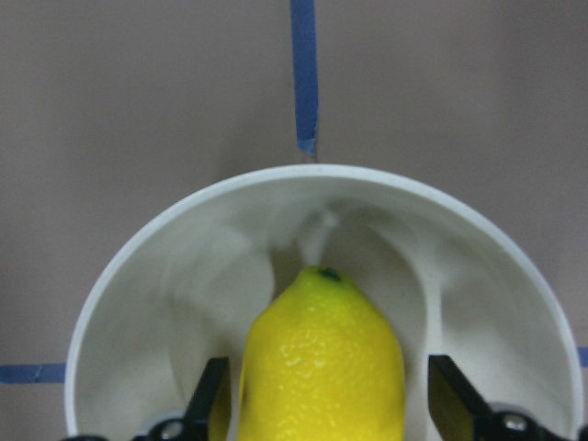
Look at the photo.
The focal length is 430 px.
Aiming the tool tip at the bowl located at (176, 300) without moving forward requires two inches left and one inch up.
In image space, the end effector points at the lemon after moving up.
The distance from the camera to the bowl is six inches.
